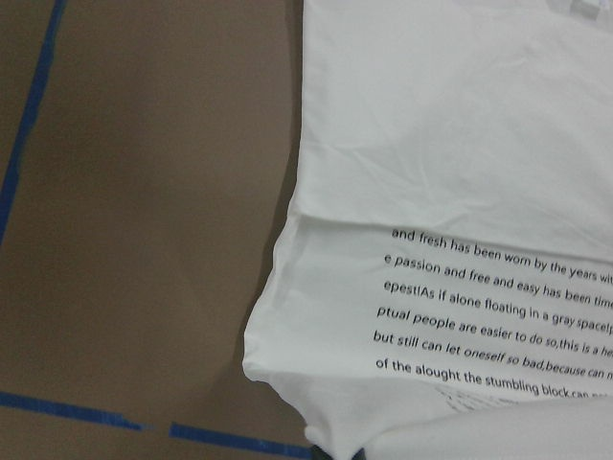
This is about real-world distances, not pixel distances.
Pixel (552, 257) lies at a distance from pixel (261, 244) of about 0.256 metres.
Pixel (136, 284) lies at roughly 0.343 metres from the camera.
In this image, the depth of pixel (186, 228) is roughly 0.349 metres.
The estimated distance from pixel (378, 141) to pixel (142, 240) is 0.205 metres.
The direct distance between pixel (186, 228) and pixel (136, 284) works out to 0.057 metres.
